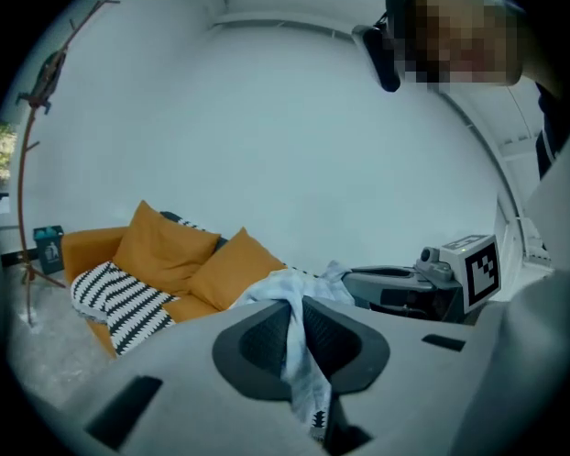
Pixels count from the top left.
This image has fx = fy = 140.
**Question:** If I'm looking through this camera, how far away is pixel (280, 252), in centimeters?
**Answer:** 77.9 centimeters

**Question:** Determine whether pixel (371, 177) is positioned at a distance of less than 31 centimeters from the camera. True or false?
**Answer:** False

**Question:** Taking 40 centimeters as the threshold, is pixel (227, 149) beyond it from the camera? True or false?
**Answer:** True

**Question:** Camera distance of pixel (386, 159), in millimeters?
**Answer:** 706 millimeters

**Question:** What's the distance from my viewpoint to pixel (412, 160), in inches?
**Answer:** 27.3 inches

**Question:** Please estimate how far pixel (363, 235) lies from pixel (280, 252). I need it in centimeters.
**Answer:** 50.2 centimeters

